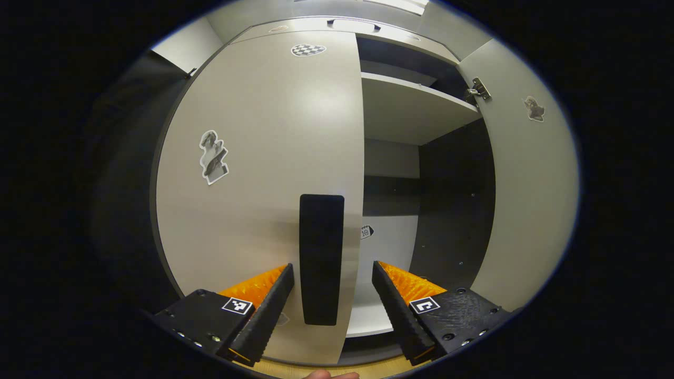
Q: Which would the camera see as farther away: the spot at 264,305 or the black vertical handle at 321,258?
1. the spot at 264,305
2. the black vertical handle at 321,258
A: 2.
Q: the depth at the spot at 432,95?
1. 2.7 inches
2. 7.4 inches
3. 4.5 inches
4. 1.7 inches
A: 2.
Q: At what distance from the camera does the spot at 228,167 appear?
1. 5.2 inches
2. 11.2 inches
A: 1.
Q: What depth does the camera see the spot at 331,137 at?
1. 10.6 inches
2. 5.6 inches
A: 2.
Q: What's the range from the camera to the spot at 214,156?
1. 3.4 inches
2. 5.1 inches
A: 2.
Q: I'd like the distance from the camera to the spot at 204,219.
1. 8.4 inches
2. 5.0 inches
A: 2.
